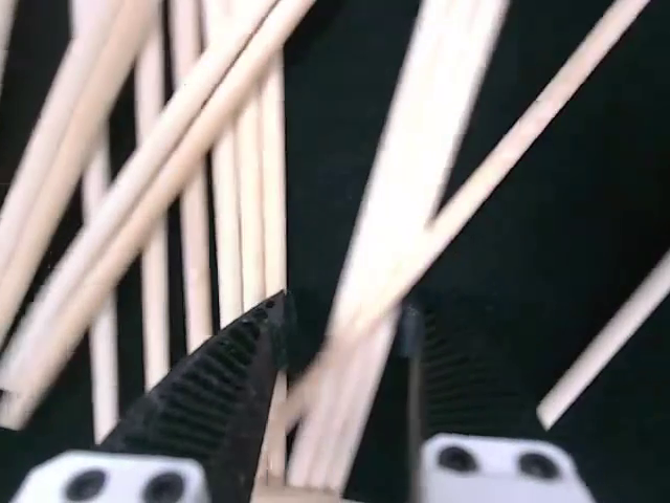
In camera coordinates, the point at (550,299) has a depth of 13.1 cm.
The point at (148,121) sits 12.3 cm from the camera.
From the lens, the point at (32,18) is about 11.7 cm away.
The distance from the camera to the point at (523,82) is 11.7 cm.
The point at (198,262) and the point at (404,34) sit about 8.0 cm from each other.
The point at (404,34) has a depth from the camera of 11.6 cm.
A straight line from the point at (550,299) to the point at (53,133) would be 13.8 cm long.
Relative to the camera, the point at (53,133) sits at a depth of 12.2 cm.
